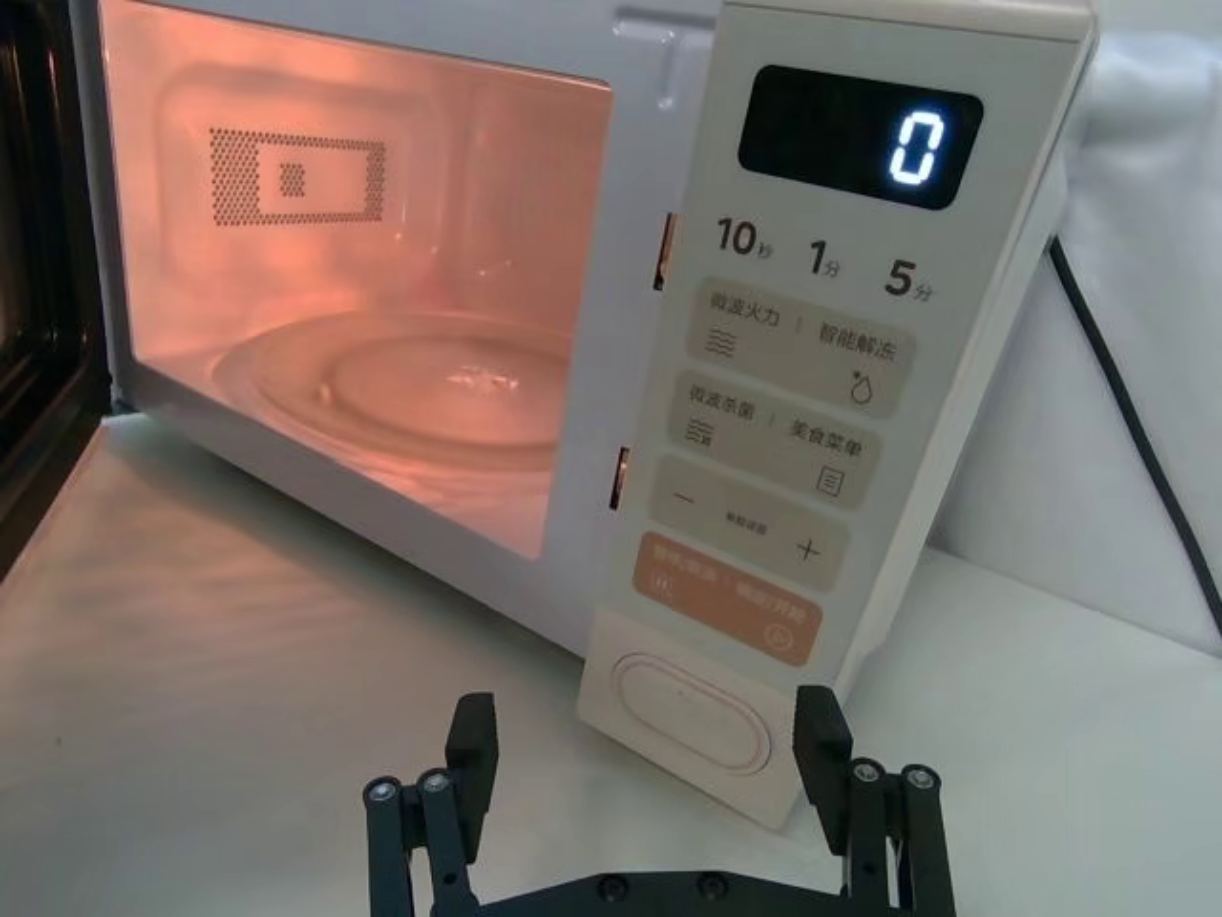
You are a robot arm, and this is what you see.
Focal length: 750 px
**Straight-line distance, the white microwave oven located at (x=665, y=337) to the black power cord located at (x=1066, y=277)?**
320 mm

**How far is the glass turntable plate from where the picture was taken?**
443 mm

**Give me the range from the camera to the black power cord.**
416 mm

